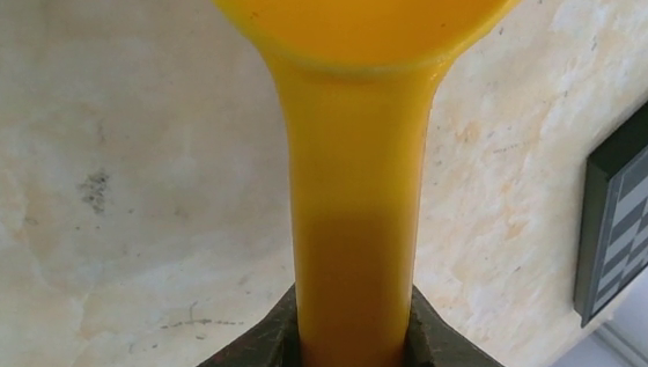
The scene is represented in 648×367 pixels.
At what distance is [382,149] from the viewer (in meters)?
0.08

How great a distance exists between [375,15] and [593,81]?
200 millimetres

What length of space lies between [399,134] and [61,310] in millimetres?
106

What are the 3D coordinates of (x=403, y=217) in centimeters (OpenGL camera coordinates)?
(1.4, -0.6, -8.4)

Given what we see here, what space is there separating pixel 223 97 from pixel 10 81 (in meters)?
0.04

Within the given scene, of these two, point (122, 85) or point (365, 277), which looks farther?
point (122, 85)

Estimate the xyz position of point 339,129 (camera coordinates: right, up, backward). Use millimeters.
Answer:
(3, 8, -75)

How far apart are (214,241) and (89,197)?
0.04 m

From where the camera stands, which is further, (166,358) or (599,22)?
(599,22)

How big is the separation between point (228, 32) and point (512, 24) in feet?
0.34

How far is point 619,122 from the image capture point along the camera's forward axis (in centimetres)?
27.5

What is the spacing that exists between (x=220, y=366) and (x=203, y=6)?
0.07 metres

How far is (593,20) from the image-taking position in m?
0.20

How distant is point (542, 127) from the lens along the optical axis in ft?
0.73

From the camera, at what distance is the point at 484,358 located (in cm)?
8.6

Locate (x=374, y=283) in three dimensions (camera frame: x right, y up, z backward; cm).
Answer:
(0.9, -1.8, -8.9)

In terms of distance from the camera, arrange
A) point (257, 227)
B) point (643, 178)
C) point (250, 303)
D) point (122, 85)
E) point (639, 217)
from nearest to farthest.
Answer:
point (122, 85), point (257, 227), point (250, 303), point (643, 178), point (639, 217)

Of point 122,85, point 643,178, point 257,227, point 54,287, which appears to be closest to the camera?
point 122,85

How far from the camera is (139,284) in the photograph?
0.470 ft

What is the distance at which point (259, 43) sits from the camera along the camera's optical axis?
0.233 ft

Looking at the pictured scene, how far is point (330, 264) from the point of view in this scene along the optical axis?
0.09 m

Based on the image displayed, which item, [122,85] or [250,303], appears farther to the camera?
[250,303]

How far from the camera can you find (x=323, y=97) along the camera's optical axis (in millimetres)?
73
